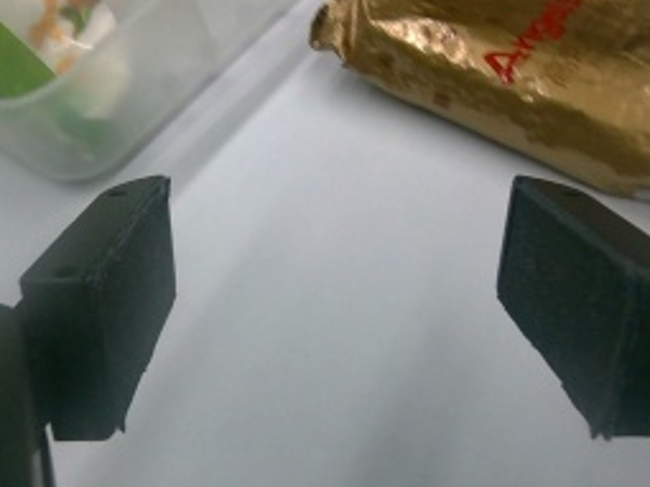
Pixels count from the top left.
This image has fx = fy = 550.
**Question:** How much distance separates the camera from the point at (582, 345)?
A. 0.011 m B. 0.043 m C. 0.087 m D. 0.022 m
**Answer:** C. 0.087 m

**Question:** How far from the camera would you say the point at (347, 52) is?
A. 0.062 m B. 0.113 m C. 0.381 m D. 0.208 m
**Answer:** D. 0.208 m

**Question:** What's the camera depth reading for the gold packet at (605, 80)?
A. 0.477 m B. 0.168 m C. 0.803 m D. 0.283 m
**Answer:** B. 0.168 m

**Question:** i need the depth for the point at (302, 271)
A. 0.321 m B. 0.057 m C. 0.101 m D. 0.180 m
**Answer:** D. 0.180 m

